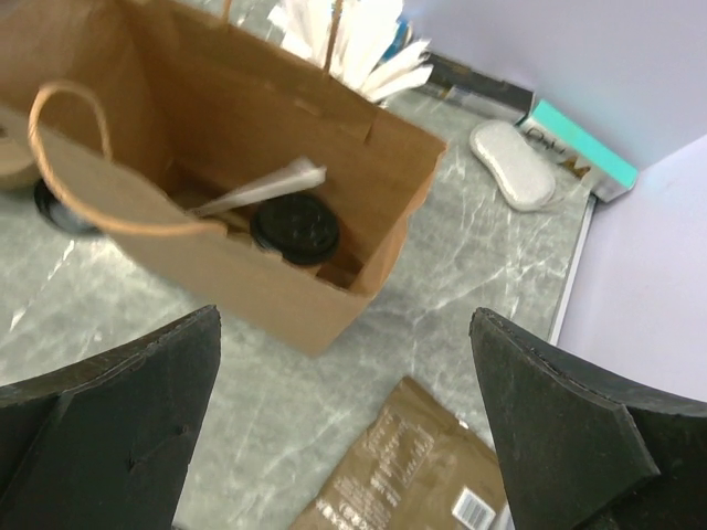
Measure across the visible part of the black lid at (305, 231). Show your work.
True size ≈ 8.3 cm
Edges: (260, 206), (336, 248)
Size in pixels = √((336 − 260)² + (248 − 206)²) = 87 px
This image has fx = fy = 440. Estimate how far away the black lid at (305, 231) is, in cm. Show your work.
Distance = focal length × true size / size in pixels = 440 × 8.3 / 87 = 42.0 cm
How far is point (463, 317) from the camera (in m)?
0.587
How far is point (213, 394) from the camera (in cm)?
49.9
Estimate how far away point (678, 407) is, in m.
0.064
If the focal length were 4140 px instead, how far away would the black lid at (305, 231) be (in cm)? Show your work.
Distance = focal length × true size / size in pixels = 4140 × 8.3 / 87 = 395.0 cm
